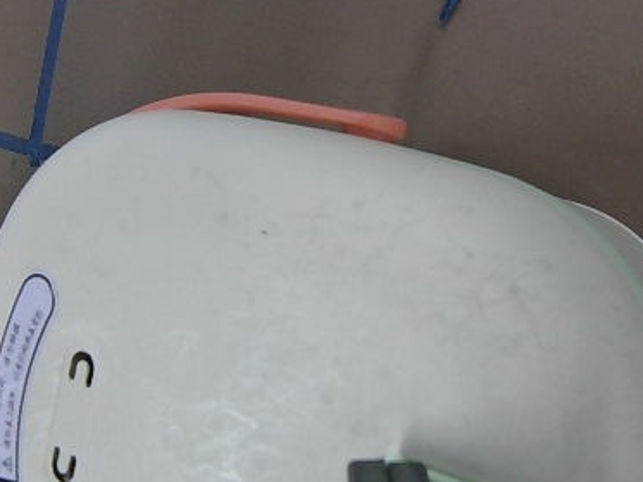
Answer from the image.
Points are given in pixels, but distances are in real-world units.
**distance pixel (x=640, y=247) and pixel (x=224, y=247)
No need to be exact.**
The Euclidean distance from pixel (x=640, y=247) to pixel (x=224, y=247) measures 15 cm.

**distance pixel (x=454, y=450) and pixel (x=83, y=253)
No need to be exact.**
The Euclidean distance from pixel (x=454, y=450) to pixel (x=83, y=253) measures 10 cm.

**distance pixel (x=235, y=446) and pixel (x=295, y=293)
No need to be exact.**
The Euclidean distance from pixel (x=235, y=446) to pixel (x=295, y=293) measures 4 cm.

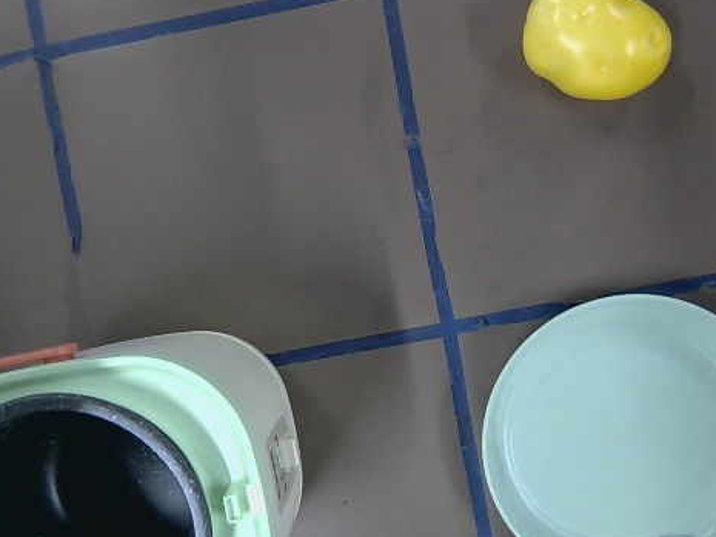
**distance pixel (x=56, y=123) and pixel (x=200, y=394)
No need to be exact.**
The Euclidean distance from pixel (x=56, y=123) to pixel (x=200, y=394) measures 27 cm.

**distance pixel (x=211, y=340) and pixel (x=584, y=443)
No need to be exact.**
The Euclidean distance from pixel (x=211, y=340) to pixel (x=584, y=443) measures 26 cm.

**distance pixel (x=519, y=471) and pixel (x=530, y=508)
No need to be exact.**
The Euclidean distance from pixel (x=519, y=471) to pixel (x=530, y=508) measures 3 cm.

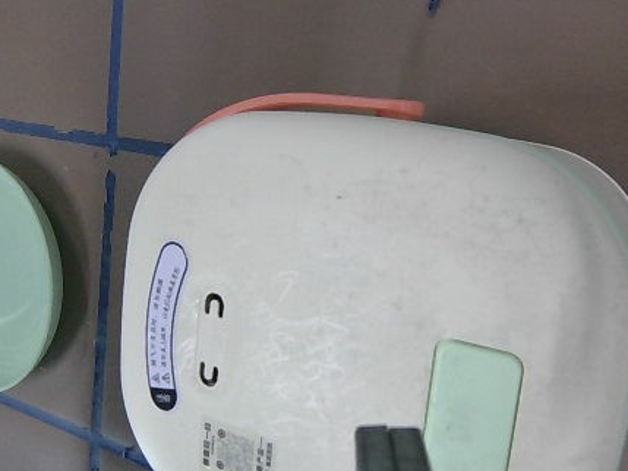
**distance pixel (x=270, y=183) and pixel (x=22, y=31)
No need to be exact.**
The Euclidean distance from pixel (x=270, y=183) to pixel (x=22, y=31) measures 41 cm.

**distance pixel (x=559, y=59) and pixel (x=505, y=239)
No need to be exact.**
The Euclidean distance from pixel (x=559, y=59) to pixel (x=505, y=239) measures 19 cm.

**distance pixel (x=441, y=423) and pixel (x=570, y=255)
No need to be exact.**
The Euclidean distance from pixel (x=441, y=423) to pixel (x=570, y=255) measures 6 cm.

